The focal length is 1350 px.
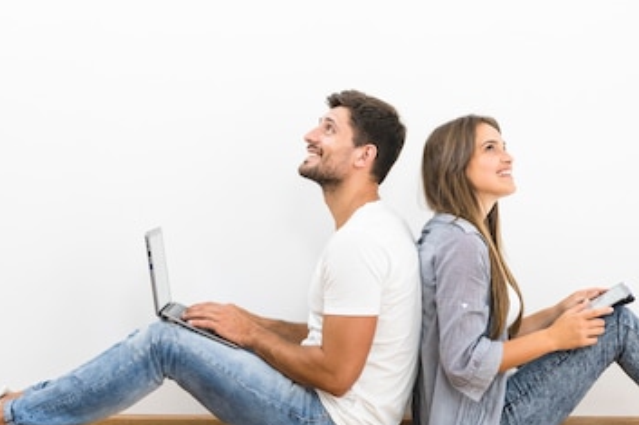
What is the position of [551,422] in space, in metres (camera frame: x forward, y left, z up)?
(3.23, -0.55, -0.50)

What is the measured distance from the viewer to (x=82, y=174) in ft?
12.2

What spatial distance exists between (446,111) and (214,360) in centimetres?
96

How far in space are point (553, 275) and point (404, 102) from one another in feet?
2.02

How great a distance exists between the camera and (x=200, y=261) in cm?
370

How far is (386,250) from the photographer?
10.3ft

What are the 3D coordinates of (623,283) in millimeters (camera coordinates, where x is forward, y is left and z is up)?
(3529, -797, -185)

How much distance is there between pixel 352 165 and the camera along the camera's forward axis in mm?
3306

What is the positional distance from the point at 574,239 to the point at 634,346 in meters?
0.49

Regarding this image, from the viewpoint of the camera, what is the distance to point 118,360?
3.20m

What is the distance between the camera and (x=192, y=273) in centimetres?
370

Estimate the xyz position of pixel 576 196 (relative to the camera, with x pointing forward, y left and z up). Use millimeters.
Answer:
(3617, -692, 44)

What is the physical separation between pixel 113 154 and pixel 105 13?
15.2 inches

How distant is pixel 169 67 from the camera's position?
3678 mm

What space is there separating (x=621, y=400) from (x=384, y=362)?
2.72 ft

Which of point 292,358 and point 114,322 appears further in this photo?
point 114,322

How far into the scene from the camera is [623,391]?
3.66m

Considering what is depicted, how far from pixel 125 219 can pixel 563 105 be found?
1.23m

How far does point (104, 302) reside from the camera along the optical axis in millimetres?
3731
